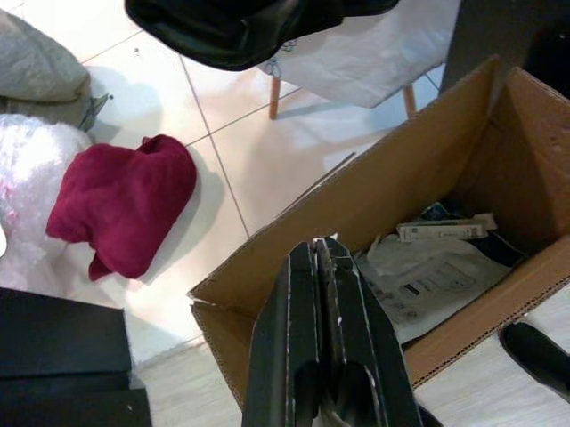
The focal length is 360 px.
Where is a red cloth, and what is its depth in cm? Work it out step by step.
Pixel: (123, 196)
Endpoints: (67, 170), (168, 230)
Size in pixels = √((168 − 67)² + (230 − 170)²) = 117 px
True size ≈ 25.6 cm
Depth = focal length × true size ÷ size in pixels = 360 × 25.6 ÷ 117 = 78.8 cm
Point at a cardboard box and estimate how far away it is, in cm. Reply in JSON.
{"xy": [500, 162], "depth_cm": 50.3}
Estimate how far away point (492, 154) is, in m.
0.51
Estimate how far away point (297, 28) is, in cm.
49.4
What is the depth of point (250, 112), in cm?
100.0
